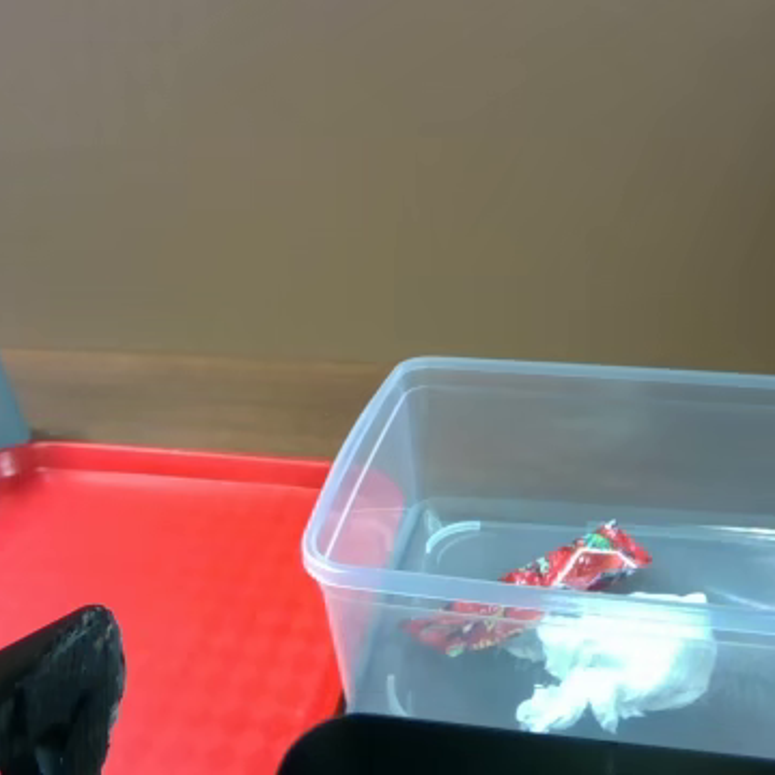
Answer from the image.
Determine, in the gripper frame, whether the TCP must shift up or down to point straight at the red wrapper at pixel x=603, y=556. Down.
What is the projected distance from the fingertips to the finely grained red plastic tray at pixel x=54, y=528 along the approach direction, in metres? 0.271 metres.
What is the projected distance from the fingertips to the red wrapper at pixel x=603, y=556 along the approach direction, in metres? 0.227 metres.
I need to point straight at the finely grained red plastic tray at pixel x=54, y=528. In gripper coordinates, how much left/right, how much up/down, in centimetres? Left 24.4 centimetres; down 18.2 centimetres.
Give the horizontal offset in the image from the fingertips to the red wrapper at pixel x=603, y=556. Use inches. Right 3.0 inches.
